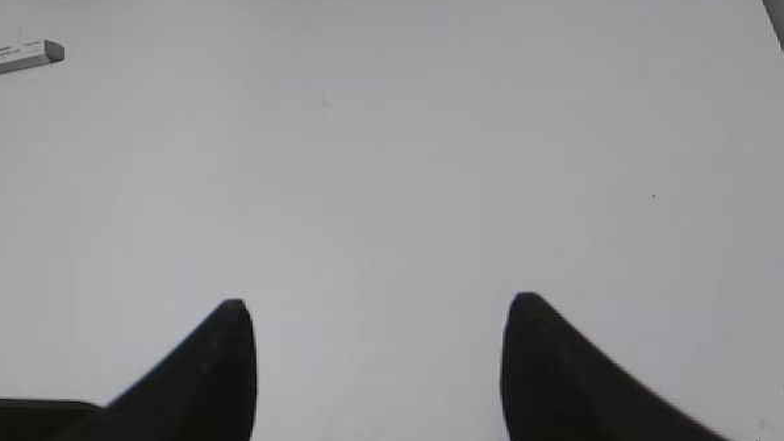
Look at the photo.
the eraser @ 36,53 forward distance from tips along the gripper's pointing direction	38 centimeters.
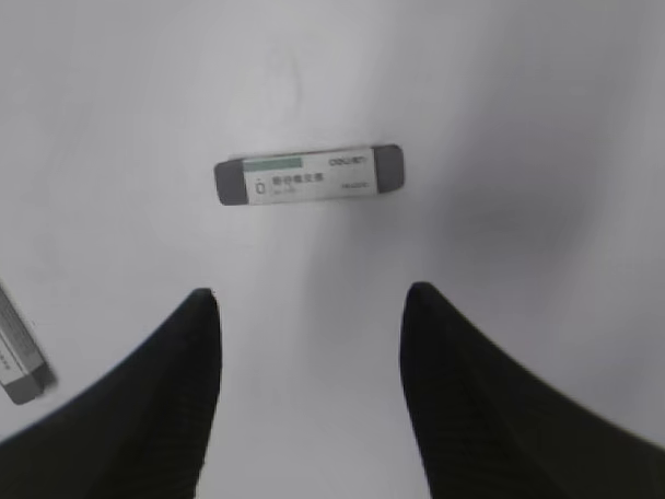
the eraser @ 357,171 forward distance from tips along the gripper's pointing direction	7 centimeters.
